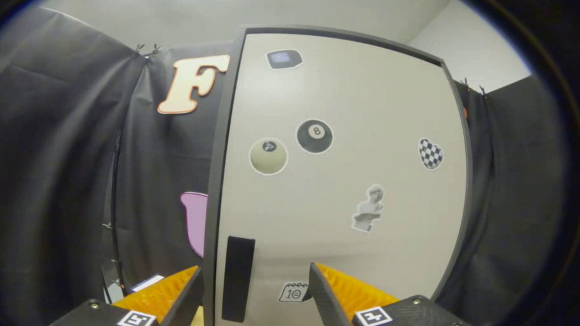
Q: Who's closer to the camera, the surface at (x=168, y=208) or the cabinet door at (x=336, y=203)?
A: The cabinet door at (x=336, y=203)
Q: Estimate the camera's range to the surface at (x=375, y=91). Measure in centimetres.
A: 26.5 centimeters
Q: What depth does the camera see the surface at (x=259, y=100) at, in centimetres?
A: 25.4 centimeters
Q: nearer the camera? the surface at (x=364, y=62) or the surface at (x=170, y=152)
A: The surface at (x=364, y=62)
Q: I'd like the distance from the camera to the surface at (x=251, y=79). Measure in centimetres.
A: 26.2 centimeters
